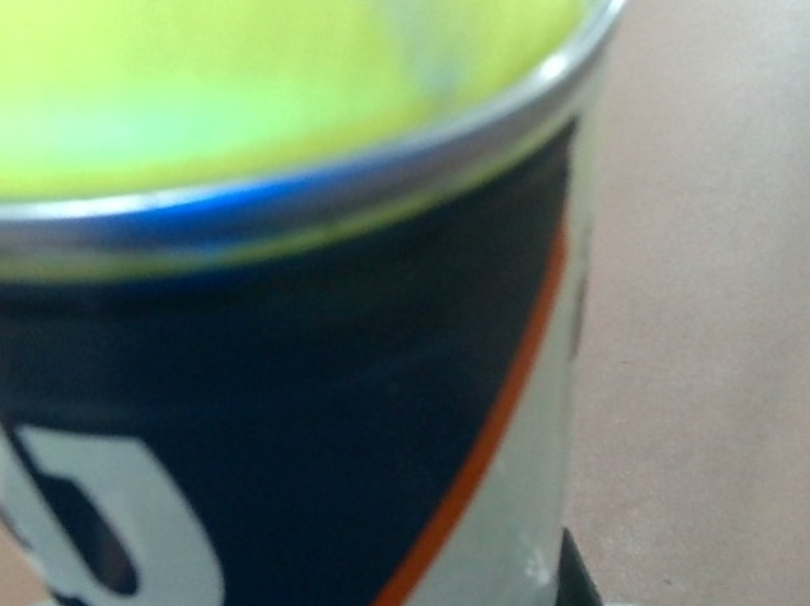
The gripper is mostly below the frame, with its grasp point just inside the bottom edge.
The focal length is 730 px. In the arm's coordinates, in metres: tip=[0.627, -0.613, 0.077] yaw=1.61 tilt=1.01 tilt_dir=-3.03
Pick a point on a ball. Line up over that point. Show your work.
Ball: at (180, 2)
Where the gripper would land: (363, 581)
Offset right in the image ≈ 0.001 m
Offset up in the image ≈ -0.010 m, ignoring height (the point only appears above the landing spot because of the viewpoint)
Image right, in the arm's axes = (cos(yaw), sin(yaw)) = (cos(1.61), sin(1.61)) = (-0.039, 0.999)
Image up, in the arm's axes = (-sin(yaw), cos(yaw)) = (-0.999, -0.039)
Move = offset right · image right + offset up · image up = 0.001 · (-0.039, 0.999) + (-0.010) · (-0.999, -0.039) = (0.010, 0.001) m
Goal = tip + move = (0.627, -0.613) + (0.010, 0.001) = (0.637, -0.612) m
Length of the move = √(0.010² + 0.001²) = 0.010 m
Lined up to begin with (within 0.02 m)? 0.010 < 0.02, so yes
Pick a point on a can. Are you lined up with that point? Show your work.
Can: at (331, 413)
Where the gripper would land: (363, 581)
Offset right in the image ≈ 0.015 m, ignoring height (the point only appears left of the landing spot because of the viewpoint)
Offset up in the image ≈ -0.044 m, ignoring height (the point only appears above the landing spot because of the viewpoint)
Image right, in the arm's axes = (cos(yaw), sin(yaw)) = (cos(1.61), sin(1.61)) = (-0.039, 0.999)
Image up, in the arm's axes = (-sin(yaw), cos(yaw)) = (-0.999, -0.039)
Move = offset right · image right + offset up · image up = 0.015 · (-0.039, 0.999) + (-0.044) · (-0.999, -0.039) = (0.043, 0.017) m
Goal = tip + move = (0.627, -0.613) + (0.043, 0.017) = (0.670, -0.596) m
Length of the move = √(0.043² + 0.017²) = 0.046 m
Lined up (within 0.02 m)? 0.046 ≥ 0.02, so no
